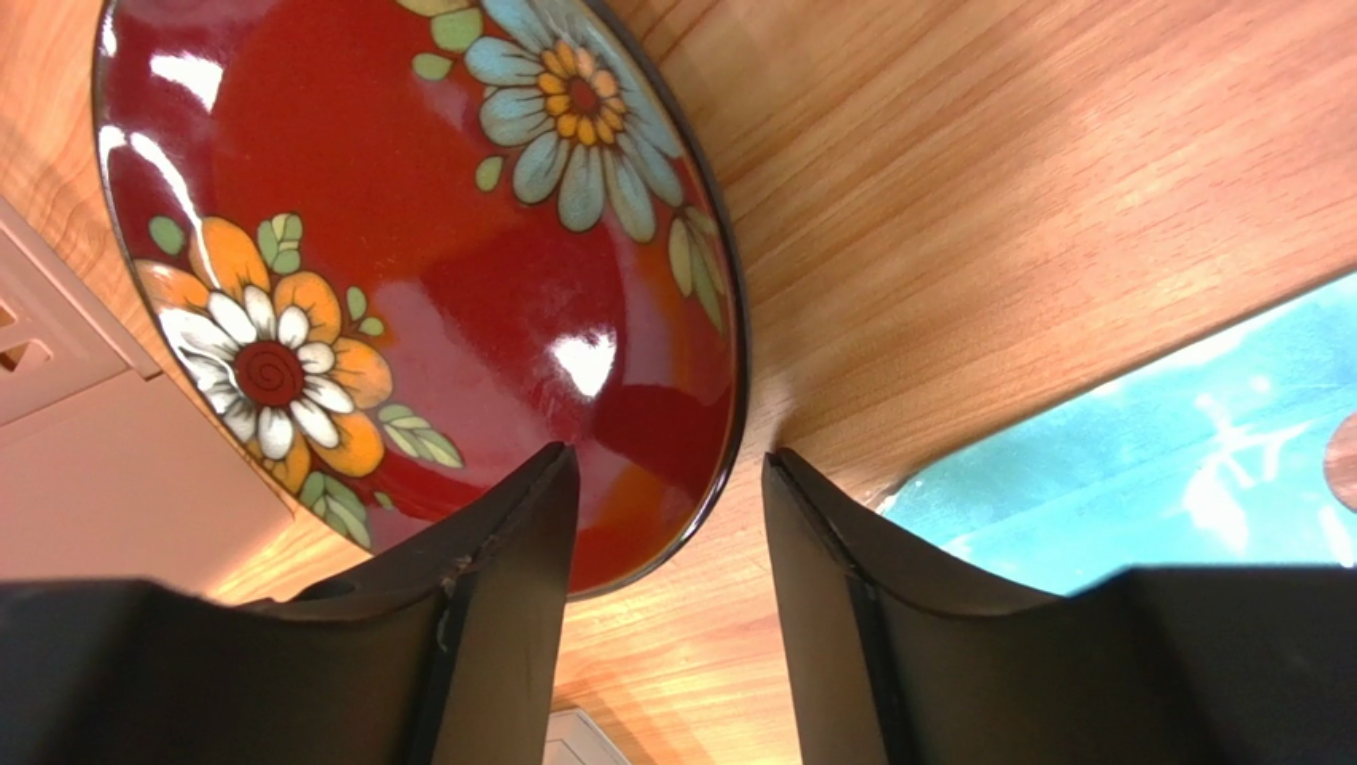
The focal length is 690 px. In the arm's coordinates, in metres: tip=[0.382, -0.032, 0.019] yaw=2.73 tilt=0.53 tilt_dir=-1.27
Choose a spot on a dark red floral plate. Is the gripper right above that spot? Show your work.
Dark red floral plate: pixel (416, 206)
Spot straight below the gripper: (667, 459)
Error right in the image ≈ -0.056 m
Error up in the image ≈ 0.051 m
Image right, in the arm's axes = (cos(yaw), sin(yaw)) = (cos(2.73), sin(2.73)) = (-0.916, 0.400)
Image up, in the arm's axes = (-sin(yaw), cos(yaw)) = (-0.400, -0.916)
Move = error right * image right + error up * image up = -0.056 * (-0.916, 0.400) + 0.051 * (-0.400, -0.916) = (0.031, -0.069) m
Target = tip + move = (0.382, -0.032) + (0.031, -0.069) = (0.413, -0.101) m
Length of the move = sqrt(0.031^2 + (-0.069)^2) = 0.076 m
Lined up (within 0.02 m)? 0.076 >= 0.02, so no
